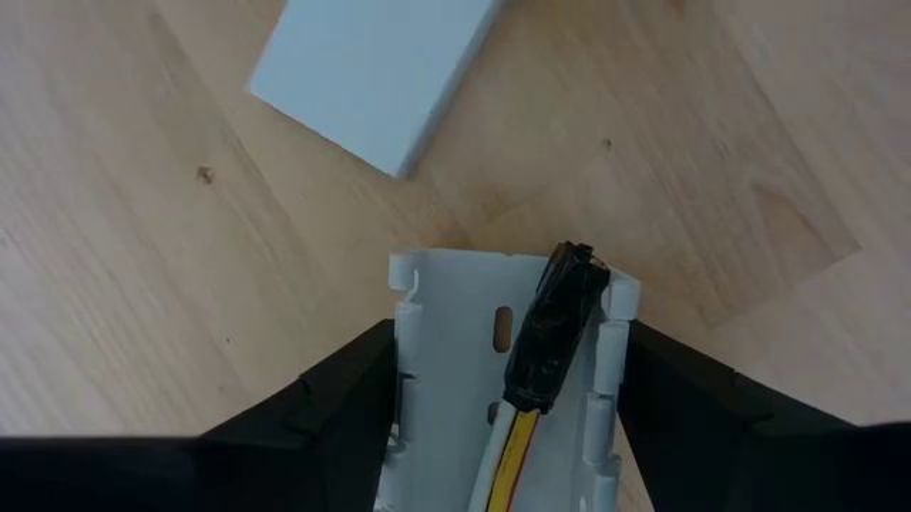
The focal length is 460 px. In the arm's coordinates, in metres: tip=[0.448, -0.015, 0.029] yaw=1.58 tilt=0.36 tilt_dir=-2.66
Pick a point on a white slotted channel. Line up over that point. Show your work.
White slotted channel: at (470, 354)
Going straight down, the gripper lands at: (501, 340)
Offset right in the picture ≈ -0.006 m
Offset up in the picture ≈ -0.002 m
Picture right, in the arm's axes = (cos(yaw), sin(yaw)) = (cos(1.58), sin(1.58)) = (-0.009, 1.000)
Picture up, in the arm's axes = (-sin(yaw), cos(yaw)) = (-1.000, -0.009)
Move = offset right × picture right + offset up × picture up = -0.006 × (-0.009, 1.000) + (-0.002) × (-1.000, -0.009) = (0.002, -0.006) m
New position = tip + move = (0.448, -0.015) + (0.002, -0.006) = (0.450, -0.021) m
Length of the move = √(0.002² + (-0.006)²) = 0.006 m
Lined up before the move (within 0.02 m)? 0.006 < 0.02, so yes
